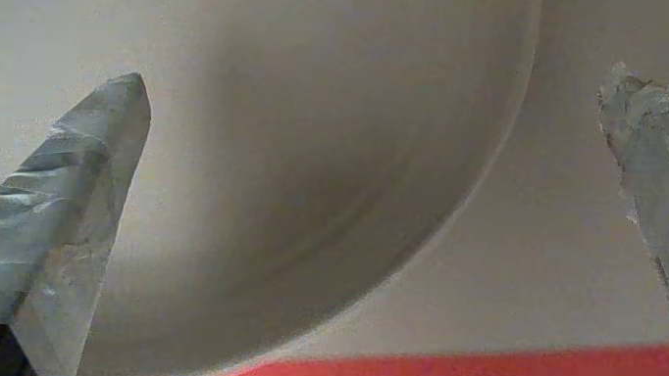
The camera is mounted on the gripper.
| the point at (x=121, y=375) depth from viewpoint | 13.1 cm |
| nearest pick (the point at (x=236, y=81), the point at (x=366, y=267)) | The point at (x=366, y=267) |
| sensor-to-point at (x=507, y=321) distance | 15.5 cm |
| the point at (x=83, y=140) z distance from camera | 10.3 cm |
